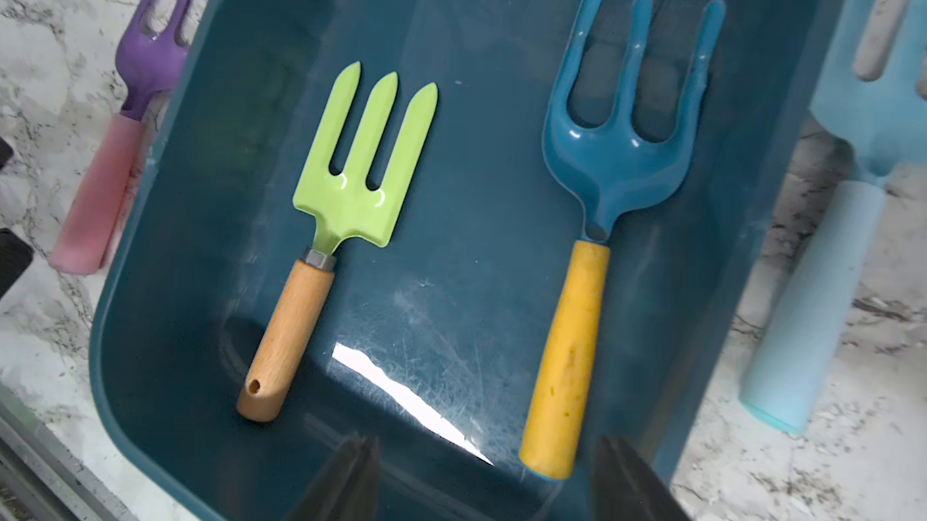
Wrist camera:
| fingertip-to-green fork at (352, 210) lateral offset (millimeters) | 68 left |
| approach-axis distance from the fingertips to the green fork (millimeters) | 157 |
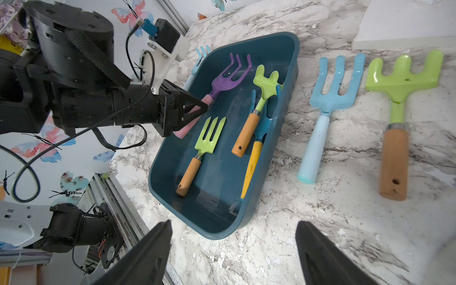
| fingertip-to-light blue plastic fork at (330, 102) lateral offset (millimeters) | 165 right |
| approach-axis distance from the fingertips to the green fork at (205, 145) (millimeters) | 267 |
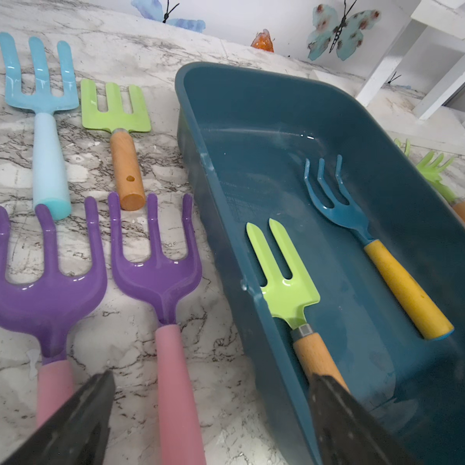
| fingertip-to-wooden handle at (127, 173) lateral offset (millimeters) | 70 left |
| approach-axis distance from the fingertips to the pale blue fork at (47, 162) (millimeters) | 148 |
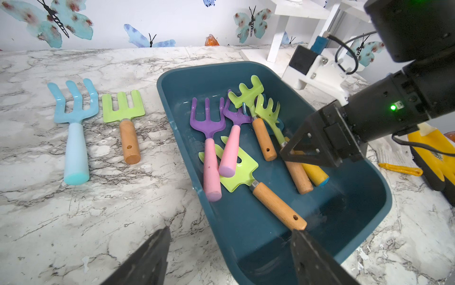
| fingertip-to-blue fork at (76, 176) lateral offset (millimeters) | 201 left |
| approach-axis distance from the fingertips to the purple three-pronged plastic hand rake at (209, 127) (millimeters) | 226 |
